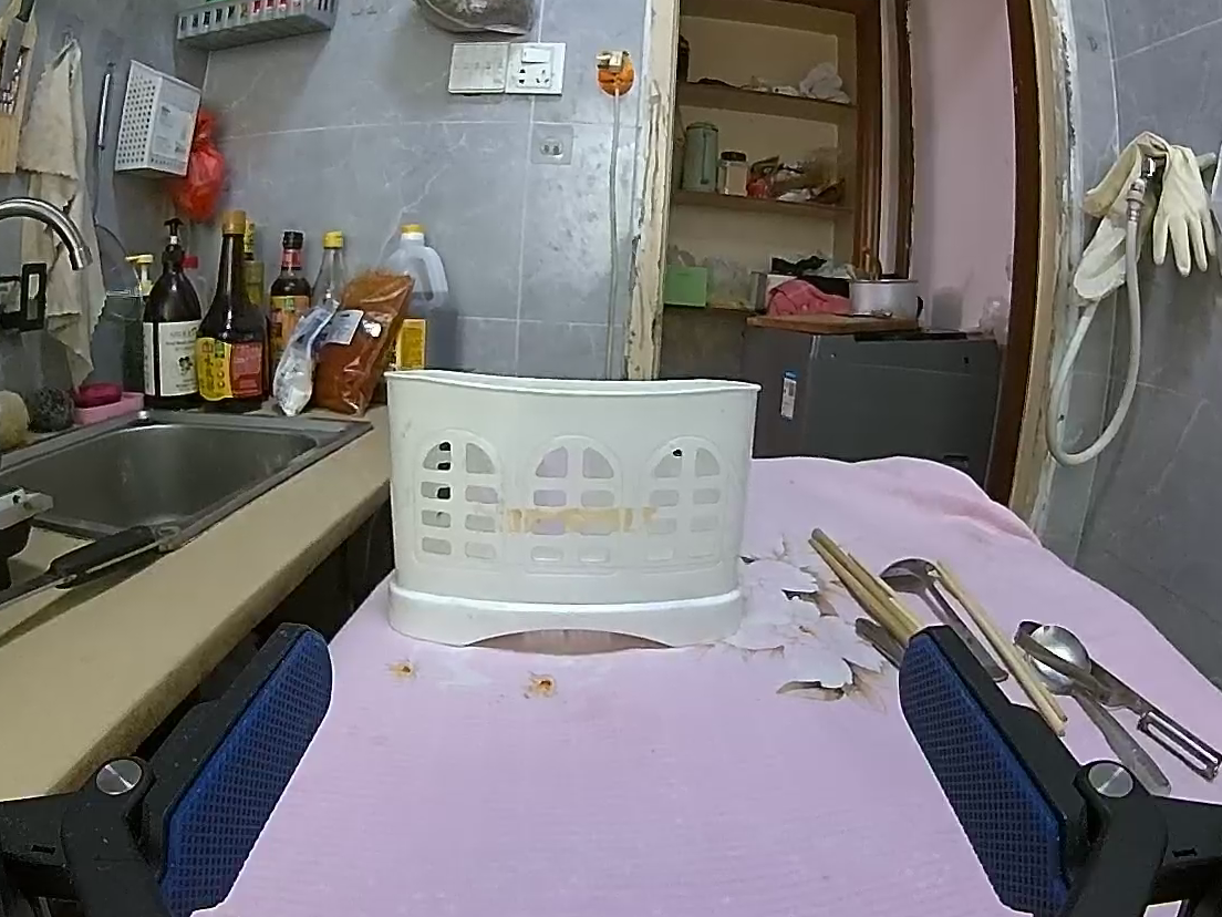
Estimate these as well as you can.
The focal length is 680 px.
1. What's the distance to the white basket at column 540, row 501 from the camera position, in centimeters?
Estimated at 30.8 centimetres.
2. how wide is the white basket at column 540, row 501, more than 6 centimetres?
Yes.
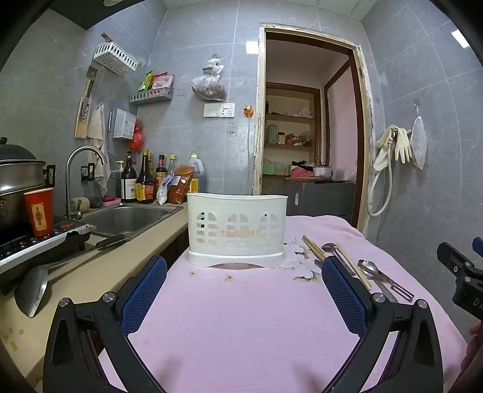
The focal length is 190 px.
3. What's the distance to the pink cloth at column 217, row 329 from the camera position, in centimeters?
Estimated at 17.3 centimetres.
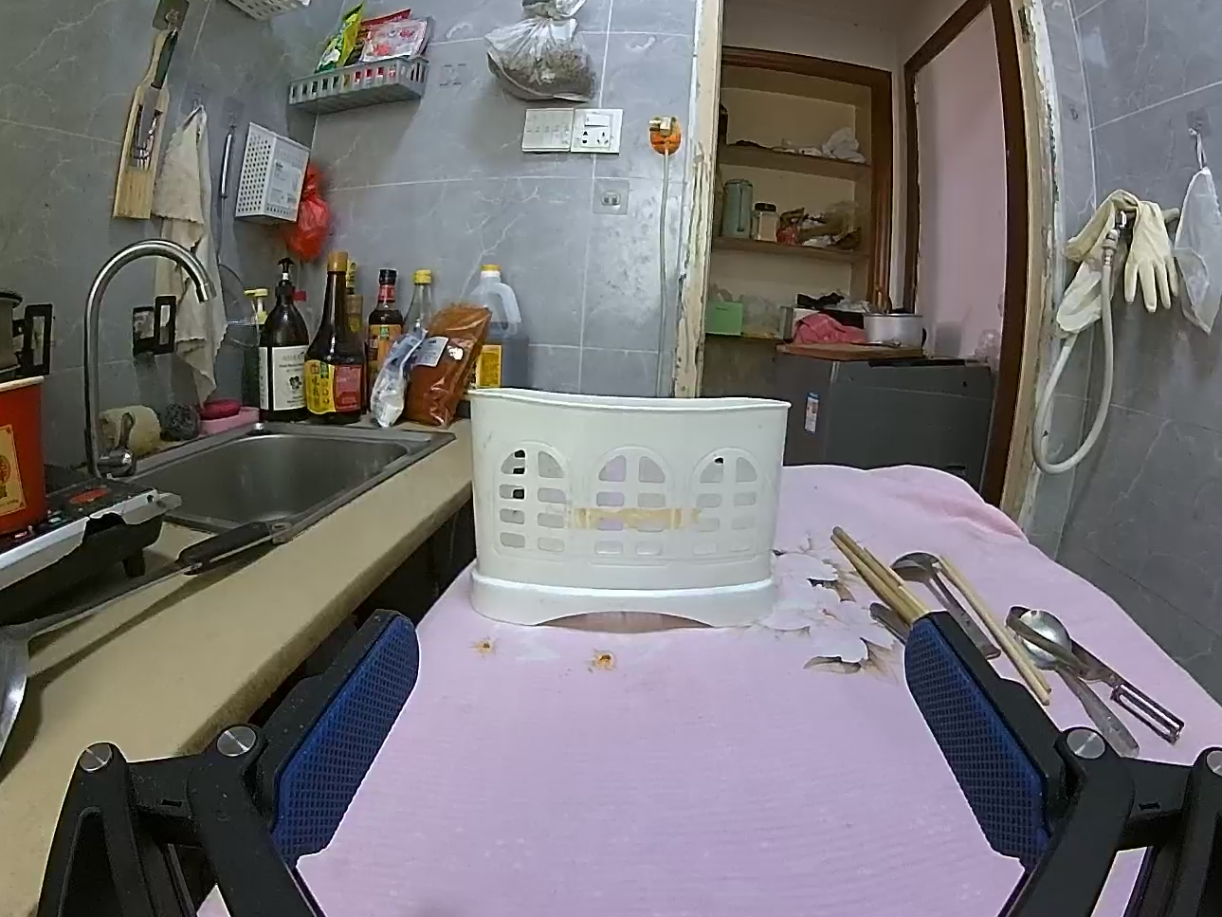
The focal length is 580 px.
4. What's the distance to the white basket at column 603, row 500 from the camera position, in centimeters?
Estimated at 30.8 centimetres.
